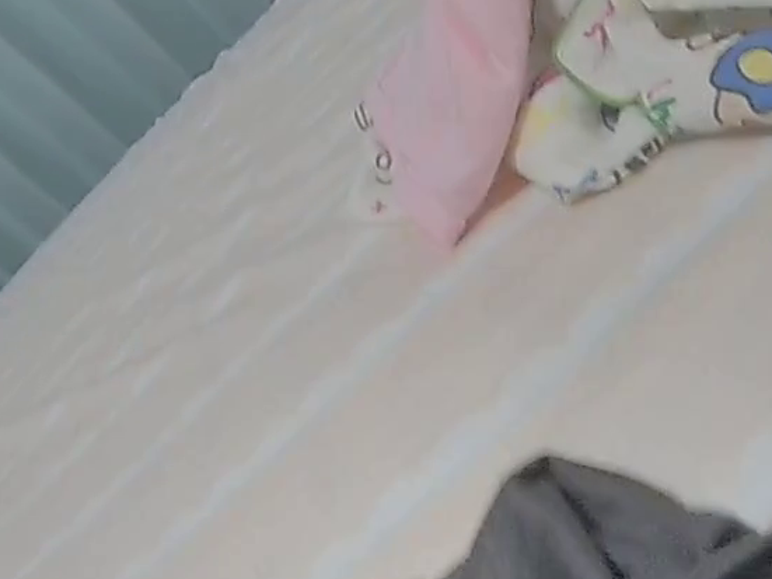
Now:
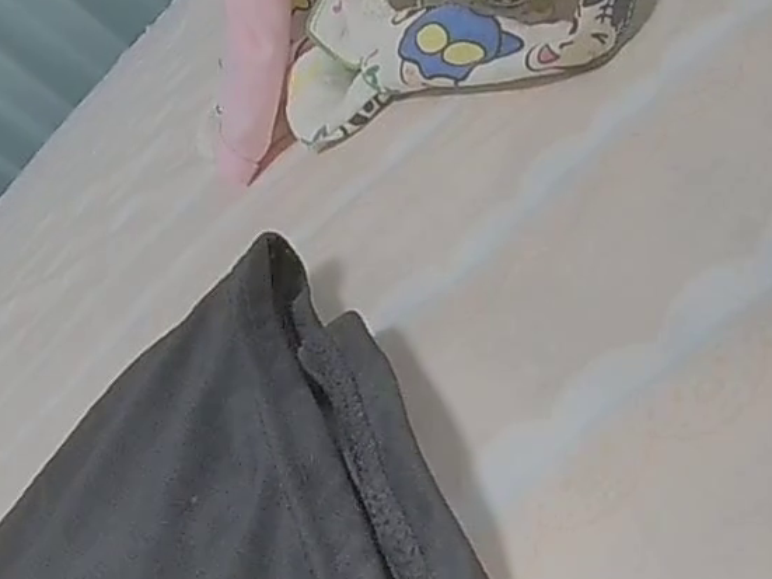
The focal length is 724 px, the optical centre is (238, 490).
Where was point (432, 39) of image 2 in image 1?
[762, 67]
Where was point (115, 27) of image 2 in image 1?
[115, 128]
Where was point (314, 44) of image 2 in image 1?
[561, 74]
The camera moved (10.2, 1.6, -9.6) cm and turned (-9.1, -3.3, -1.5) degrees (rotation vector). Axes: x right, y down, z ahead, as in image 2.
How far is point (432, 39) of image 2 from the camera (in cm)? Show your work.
Match in image 1: (762, 67)
Lens distortion: too large to triangulate
Depth by eye ~ 23.8 cm
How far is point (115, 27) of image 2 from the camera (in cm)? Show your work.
Match in image 1: (115, 128)
Lens distortion: too large to triangulate
Depth by eye ~ 134.0 cm
